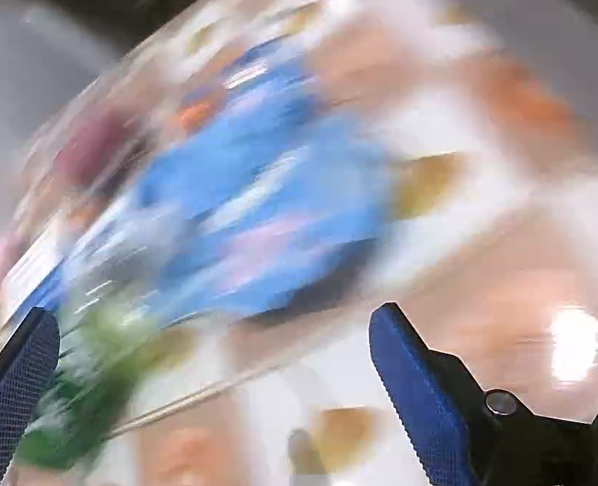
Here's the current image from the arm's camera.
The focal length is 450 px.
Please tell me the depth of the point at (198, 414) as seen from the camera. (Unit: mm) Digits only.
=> 244
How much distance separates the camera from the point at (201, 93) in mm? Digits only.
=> 363
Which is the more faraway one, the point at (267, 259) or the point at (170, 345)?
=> point at (170, 345)
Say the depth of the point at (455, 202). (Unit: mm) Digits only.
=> 203
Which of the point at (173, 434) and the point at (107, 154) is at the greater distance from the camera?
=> point at (107, 154)
